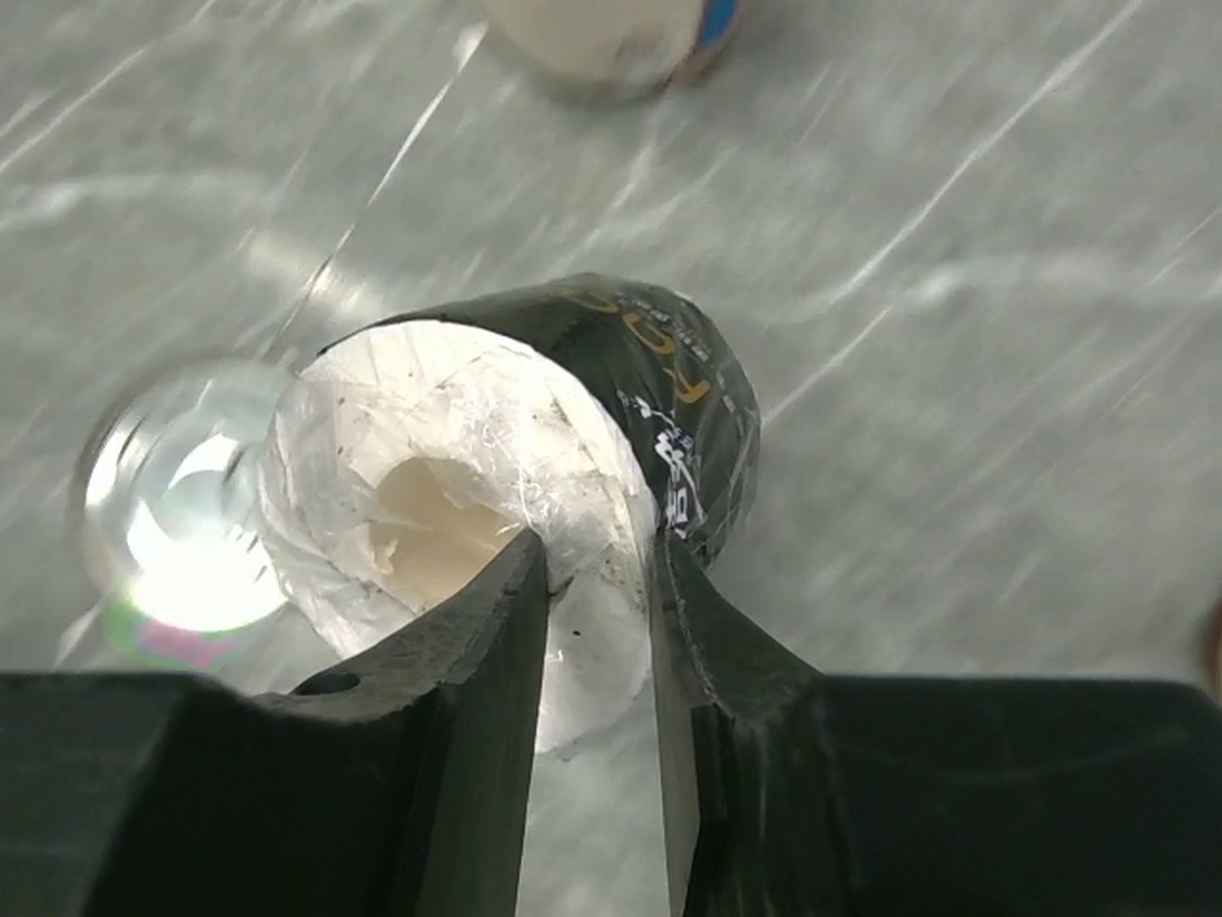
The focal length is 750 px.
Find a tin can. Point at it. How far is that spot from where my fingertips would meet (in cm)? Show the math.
Where the fingertips would meet: at (598, 547), depth ≈ 14.9 cm
Tin can: at (621, 48), depth ≈ 29.2 cm
Ahead = object depth − fingertip depth = 29.2 − 14.9 = 14.3 cm
Right of the fingertips ≈ 0.4 cm
Down from the fingertips ≈ -17.7 cm
Distance = √(ahead² + right² + down²) = √(14.3² + 0.4² + (-17.7)²) = 22.8 cm
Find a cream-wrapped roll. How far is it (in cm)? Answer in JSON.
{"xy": [430, 438], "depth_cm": 15.5}
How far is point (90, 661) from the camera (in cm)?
30.3
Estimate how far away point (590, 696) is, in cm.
16.1
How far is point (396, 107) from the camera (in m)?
0.328
